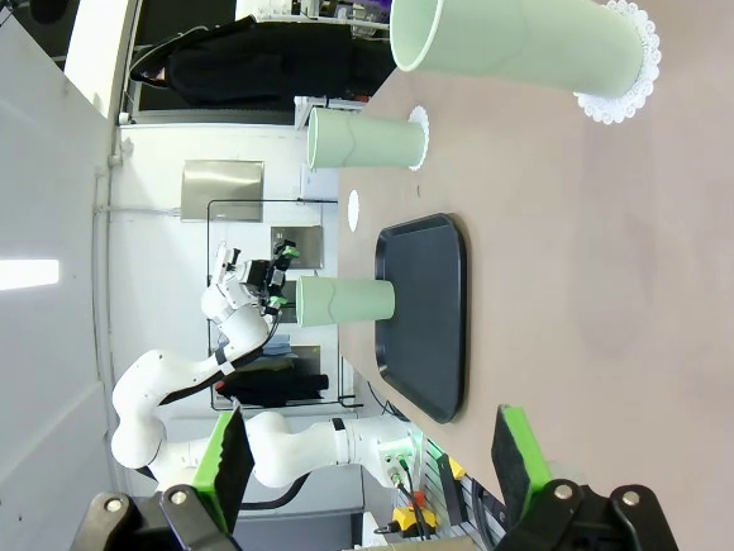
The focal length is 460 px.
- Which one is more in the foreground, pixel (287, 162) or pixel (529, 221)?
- Between pixel (287, 162) and pixel (529, 221), the one that comes first in depth is pixel (529, 221).
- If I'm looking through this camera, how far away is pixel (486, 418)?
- Measured from the camera, pixel (486, 418) is 0.47 metres away.
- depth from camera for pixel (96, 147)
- The distance from the camera to pixel (96, 147) comes out to 3.60 metres.
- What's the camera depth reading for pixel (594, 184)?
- From where the picture was taken, pixel (594, 184) is about 0.31 metres away.
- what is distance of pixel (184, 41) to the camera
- The estimated depth of pixel (184, 41) from the camera is 2.11 metres.
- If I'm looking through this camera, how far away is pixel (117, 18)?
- From the viewpoint of this photo, pixel (117, 18) is 3.64 metres away.
